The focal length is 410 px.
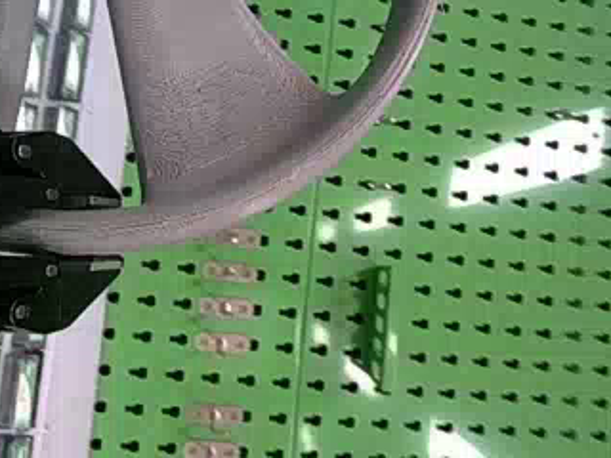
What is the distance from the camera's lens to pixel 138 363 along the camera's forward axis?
0.55 m

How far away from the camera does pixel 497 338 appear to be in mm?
631

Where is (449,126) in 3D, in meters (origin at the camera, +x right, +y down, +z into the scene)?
(0.221, -0.158, 0.647)

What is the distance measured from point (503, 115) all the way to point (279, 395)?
0.55 metres

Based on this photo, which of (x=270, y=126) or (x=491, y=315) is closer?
(x=270, y=126)

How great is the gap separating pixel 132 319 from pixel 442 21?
0.65 metres

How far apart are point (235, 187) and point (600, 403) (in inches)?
30.18

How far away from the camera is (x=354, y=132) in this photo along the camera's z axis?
141 mm

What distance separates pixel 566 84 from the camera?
68.1 cm

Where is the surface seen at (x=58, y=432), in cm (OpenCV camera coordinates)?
(-27.1, 22.3, 43.2)

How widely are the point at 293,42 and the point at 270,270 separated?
343mm

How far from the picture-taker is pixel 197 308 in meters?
0.57

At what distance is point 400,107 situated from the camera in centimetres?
63.8

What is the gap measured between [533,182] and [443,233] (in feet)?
0.56

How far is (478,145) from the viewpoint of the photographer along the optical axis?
25.65 inches

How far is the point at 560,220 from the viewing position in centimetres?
66.1

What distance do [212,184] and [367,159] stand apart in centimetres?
50.5

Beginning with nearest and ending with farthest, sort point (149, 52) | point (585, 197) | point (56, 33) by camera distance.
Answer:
point (149, 52)
point (56, 33)
point (585, 197)

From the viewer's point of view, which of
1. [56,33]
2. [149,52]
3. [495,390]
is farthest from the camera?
[495,390]

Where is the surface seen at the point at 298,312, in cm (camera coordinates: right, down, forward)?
(-1.0, 11.9, 59.2)

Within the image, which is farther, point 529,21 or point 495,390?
point 529,21

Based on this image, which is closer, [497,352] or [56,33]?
[56,33]

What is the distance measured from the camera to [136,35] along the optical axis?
5.12 inches
